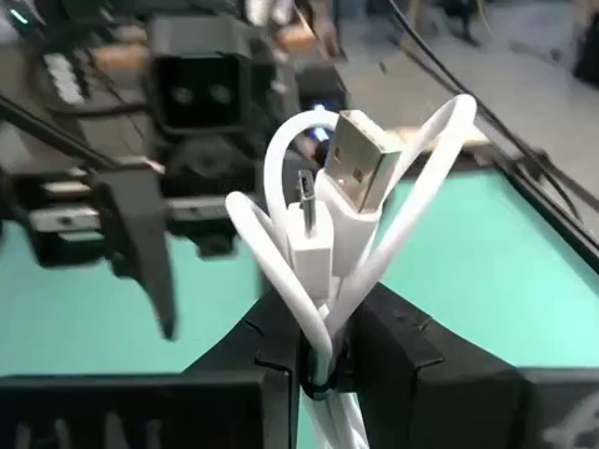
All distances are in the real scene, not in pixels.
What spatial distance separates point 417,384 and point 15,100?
1.953ft

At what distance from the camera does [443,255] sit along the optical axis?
0.47m

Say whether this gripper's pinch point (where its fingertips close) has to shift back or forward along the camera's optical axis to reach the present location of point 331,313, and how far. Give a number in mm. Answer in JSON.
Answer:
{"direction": "back", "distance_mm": 28}

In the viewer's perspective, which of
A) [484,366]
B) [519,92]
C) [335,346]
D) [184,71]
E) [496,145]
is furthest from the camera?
[519,92]

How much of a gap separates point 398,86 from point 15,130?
2910 millimetres

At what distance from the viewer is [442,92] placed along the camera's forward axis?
2899 millimetres

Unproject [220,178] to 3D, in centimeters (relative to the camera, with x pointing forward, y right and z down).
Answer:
(20.4, -4.0, -2.3)

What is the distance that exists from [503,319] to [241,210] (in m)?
0.39

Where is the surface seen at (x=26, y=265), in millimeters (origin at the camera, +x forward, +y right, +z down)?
(507, -347, 52)

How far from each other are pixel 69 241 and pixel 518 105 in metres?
3.17

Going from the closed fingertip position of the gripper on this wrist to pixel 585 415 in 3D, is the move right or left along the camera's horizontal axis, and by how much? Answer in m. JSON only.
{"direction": "right", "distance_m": 0.017}

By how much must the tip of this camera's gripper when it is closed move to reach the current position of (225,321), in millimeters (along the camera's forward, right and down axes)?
(305, -84, 80)

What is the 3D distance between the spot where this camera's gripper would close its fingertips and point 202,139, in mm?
117

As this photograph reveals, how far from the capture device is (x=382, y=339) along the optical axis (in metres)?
0.07

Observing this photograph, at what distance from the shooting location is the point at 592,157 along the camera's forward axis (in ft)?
7.30

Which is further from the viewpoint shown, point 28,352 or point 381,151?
point 28,352

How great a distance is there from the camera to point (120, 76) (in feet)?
4.96

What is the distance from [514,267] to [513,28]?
446.0cm

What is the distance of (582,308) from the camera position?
397 mm

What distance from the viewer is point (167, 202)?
0.20m

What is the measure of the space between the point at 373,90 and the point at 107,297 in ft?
9.53

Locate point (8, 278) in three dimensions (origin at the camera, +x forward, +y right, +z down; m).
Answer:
(0.488, -0.357, 0.067)

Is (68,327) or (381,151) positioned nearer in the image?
(381,151)

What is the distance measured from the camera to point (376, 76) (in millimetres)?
3260

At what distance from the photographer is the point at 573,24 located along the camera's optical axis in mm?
3902

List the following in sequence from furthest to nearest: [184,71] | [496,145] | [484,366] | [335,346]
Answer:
[496,145], [184,71], [335,346], [484,366]

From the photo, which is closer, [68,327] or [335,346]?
[335,346]
